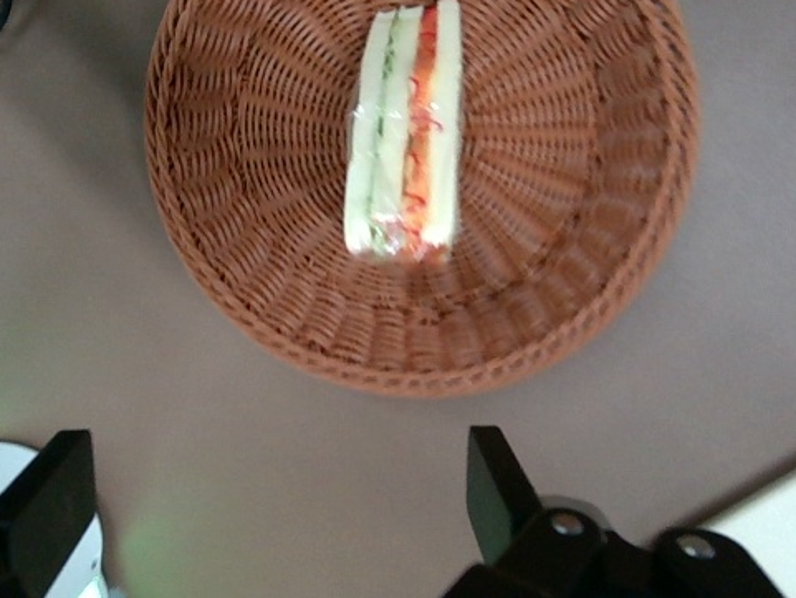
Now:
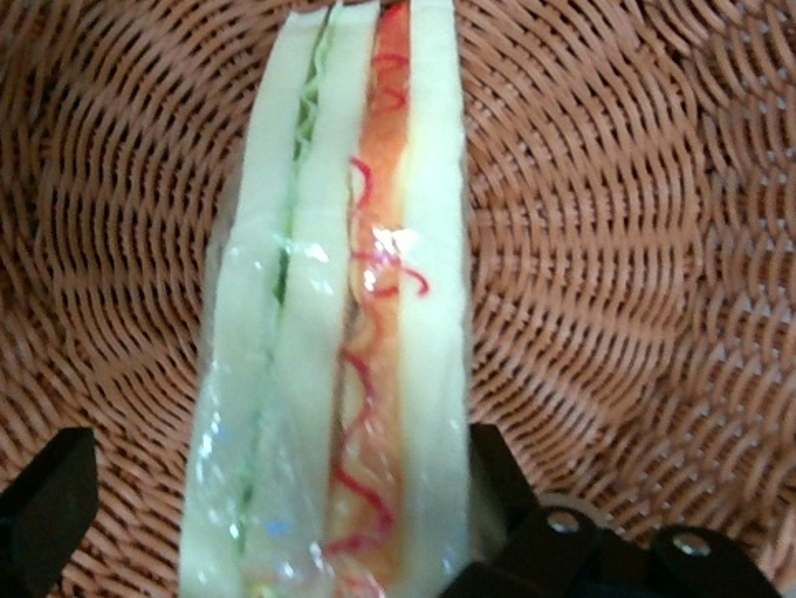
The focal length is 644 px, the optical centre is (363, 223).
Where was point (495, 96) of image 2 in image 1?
[485, 55]
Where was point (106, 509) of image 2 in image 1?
[269, 281]
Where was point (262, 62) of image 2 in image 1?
[364, 36]
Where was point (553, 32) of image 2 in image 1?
[517, 23]
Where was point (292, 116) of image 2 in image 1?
[381, 60]
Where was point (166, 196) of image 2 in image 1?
[309, 107]
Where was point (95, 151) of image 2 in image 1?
[272, 82]
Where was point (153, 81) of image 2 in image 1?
[306, 45]
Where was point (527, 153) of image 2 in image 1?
[501, 85]
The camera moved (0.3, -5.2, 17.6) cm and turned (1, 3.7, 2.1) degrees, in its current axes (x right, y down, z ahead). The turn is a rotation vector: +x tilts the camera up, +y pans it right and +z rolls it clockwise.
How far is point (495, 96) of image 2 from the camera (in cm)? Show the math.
Same point in image 1: (485, 55)
Lens distortion: small
With the camera's turn undone = (485, 55) rotated by (-1, -3.7, -2.1) degrees = (436, 65)
Parallax in x = 436 − 495 = -59 px
Pixels from centre = 436 − 363 = 73 px
Depth = (focal length × move right − pixels from centre × move ahead) / parallax = (644 × 0.3 − 73 × 17.6) / (-59) = (193.2 − 1284.8) / (-59) = -1091.6 / (-59) = 18.5 cm
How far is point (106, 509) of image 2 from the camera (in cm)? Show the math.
Same point in image 1: (269, 281)
Lens distortion: small
With the camera's turn undone = (269, 281) rotated by (-1, -3.7, -2.1) degrees = (228, 297)
Parallax in y = 297 − 509 = -212 px
Pixels from centre = 297 − 223 = 74 px
Depth = (focal length × move down − pixels from centre × move ahead) / parallax = (644 × (-5.2) − 74 × 17.6) / (-212) = (-3348.8 − 1302.4) / (-212) = -4651.2 / (-212) = 21.9 cm
